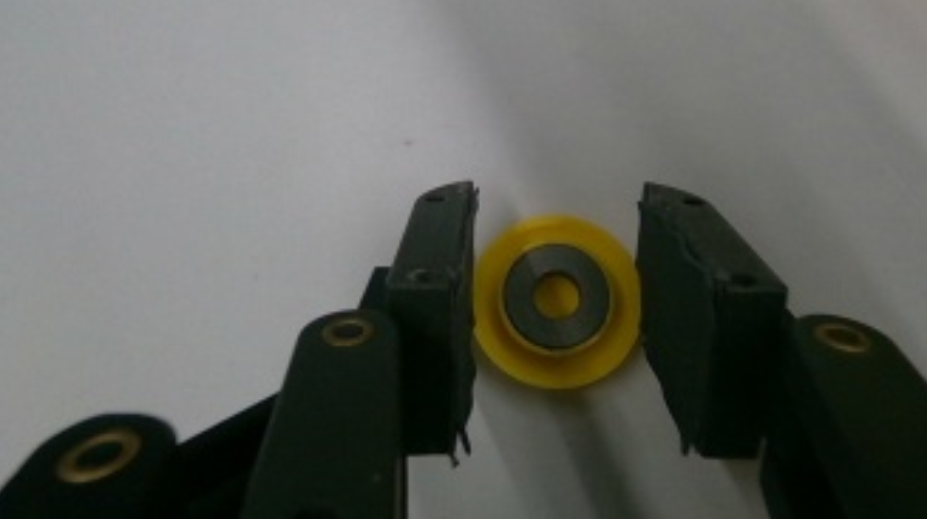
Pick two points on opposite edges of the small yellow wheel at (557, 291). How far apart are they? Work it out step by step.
Real size ≈ 2.4 cm
Endpoints: (557, 216), (557, 387)
Apparent size = 387 - 216 = 171 px
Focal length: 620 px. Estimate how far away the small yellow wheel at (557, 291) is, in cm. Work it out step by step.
Distance = focal length × real size / apparent size = 620 × 2.4 / 171 = 8.7 cm
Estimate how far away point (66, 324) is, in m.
0.112
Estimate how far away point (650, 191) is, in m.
0.095
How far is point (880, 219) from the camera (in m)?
0.116
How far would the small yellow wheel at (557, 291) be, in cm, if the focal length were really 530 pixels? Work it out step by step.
Distance = focal length × real size / apparent size = 530 × 2.4 / 171 = 7.4 cm
